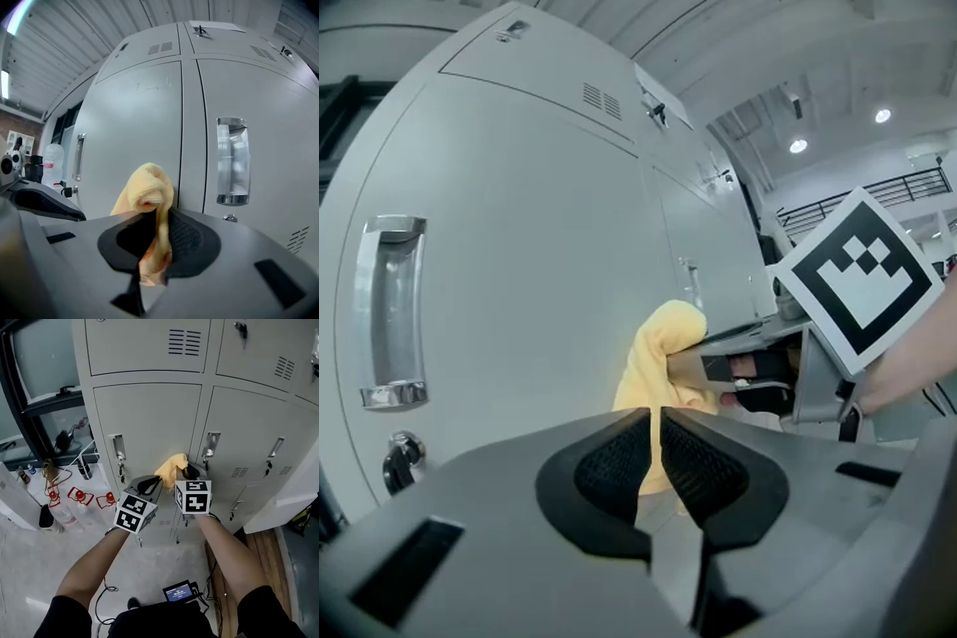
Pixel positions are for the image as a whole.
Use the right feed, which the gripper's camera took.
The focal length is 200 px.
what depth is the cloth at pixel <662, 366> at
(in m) The camera is 0.162 metres from the cloth at pixel <662, 366>.
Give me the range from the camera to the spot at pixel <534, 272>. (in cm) Around 13.2 centimetres.
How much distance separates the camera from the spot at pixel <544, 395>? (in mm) Looks like 125 millimetres.
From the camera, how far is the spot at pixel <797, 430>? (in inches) About 4.0 inches.
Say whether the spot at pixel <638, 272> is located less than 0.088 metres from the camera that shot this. nope
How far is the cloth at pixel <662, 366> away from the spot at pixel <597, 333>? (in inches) Looks like 2.4 inches.
